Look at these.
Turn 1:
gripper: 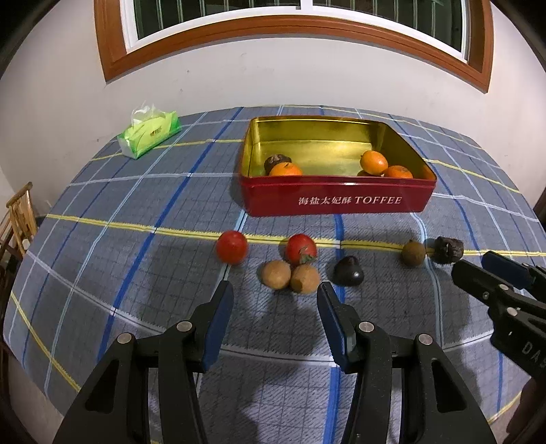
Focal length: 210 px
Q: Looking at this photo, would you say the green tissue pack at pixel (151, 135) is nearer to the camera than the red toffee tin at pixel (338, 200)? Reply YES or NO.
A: NO.
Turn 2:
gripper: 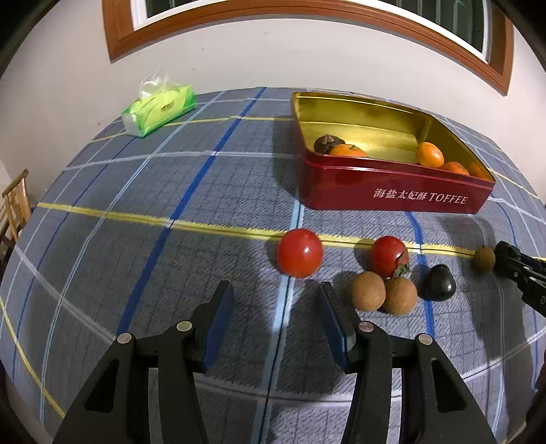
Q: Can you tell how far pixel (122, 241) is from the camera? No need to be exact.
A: About 156 millimeters from the camera.
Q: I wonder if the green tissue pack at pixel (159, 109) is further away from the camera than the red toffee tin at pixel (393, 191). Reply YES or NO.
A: YES.
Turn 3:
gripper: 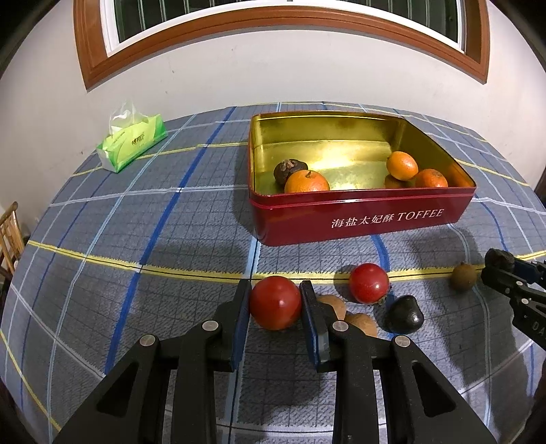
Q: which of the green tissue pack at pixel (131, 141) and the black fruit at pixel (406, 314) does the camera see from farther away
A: The green tissue pack is deeper.
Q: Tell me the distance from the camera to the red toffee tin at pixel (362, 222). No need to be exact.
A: Depth: 156 millimeters.
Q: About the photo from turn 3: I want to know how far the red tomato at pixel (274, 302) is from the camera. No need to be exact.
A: It's about 98 millimeters away.
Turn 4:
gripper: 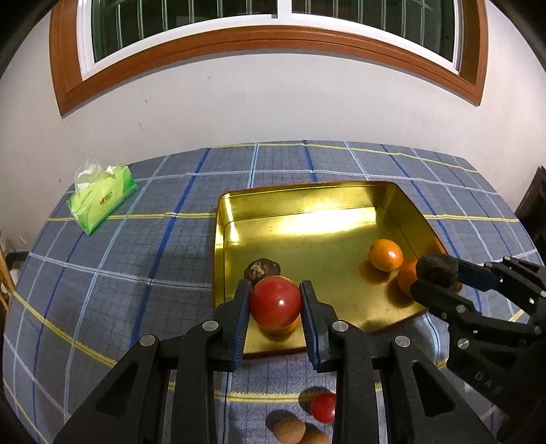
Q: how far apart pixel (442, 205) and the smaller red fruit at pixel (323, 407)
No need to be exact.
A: Around 380 millimeters.
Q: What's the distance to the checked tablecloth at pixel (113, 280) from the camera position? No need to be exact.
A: I'd say 206 millimeters.
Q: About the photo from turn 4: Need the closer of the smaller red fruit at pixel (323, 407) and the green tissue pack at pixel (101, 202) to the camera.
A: Should be the smaller red fruit.
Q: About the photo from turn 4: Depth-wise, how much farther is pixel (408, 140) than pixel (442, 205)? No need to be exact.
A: About 258 millimeters further away.
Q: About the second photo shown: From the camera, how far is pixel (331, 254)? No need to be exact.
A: 144 millimeters.
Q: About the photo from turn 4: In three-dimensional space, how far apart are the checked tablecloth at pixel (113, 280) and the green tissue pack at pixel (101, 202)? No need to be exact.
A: Straight line: 151 millimeters.
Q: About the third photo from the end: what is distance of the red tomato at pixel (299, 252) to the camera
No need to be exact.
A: 118 millimeters.
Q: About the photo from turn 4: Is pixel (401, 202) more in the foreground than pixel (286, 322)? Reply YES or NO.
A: NO.
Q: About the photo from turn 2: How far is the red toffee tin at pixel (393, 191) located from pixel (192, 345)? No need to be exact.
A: Straight line: 170 millimeters.
